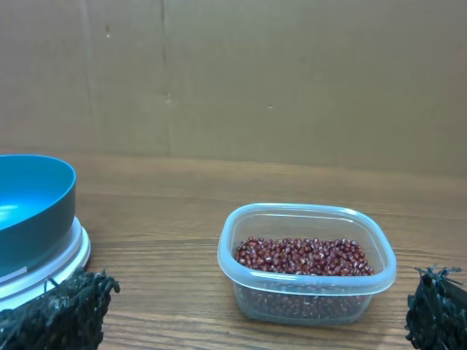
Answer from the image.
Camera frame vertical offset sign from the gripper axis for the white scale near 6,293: down
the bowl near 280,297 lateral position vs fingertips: 13 millimetres to the right
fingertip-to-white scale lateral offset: 218 millimetres to the left
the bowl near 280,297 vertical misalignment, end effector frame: 134 millimetres down
